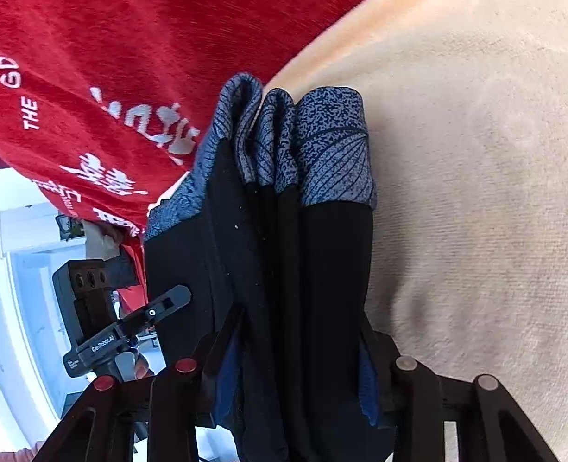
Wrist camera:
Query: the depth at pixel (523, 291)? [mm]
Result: 75
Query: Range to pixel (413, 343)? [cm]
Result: 11.8
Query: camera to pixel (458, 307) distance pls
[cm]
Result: 10.0
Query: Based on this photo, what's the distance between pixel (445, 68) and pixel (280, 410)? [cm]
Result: 16.8
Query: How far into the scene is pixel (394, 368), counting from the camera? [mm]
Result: 75
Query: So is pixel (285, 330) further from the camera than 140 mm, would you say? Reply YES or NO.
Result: NO
